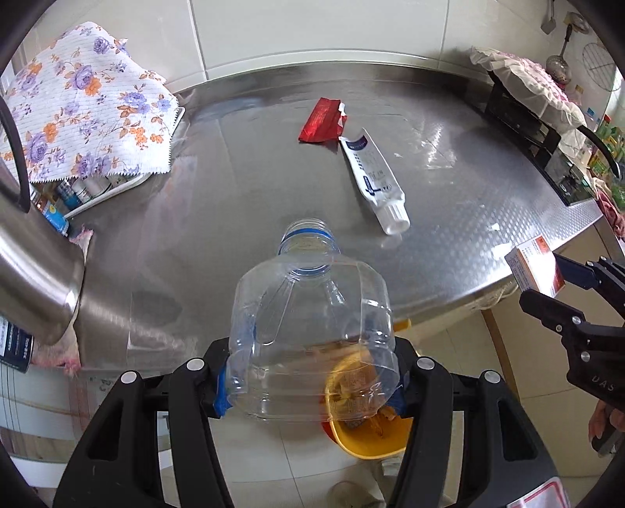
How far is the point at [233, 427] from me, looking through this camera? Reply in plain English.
Roughly 72.0 centimetres.
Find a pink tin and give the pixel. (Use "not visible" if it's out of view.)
not visible
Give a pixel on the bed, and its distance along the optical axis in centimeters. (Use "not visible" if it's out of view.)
not visible
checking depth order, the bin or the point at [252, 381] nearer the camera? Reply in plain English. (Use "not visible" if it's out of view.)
Pretty sure it's the point at [252, 381].
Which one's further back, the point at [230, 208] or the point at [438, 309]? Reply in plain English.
That's the point at [230, 208].
